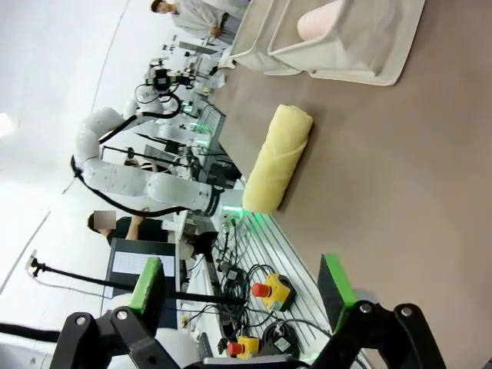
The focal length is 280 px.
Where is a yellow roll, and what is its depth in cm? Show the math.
Location: (278, 157)
Edges: (257, 212), (298, 108)
Apparent size = √((298 − 257)² + (212 − 108)²) = 112 px
Actual size ≈ 22.0 cm
Depth = focal length × actual size / apparent size = 280 × 22.0 / 112 = 55.0 cm
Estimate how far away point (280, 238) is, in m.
0.82
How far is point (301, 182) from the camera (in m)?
0.53
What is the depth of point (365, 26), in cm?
30.0
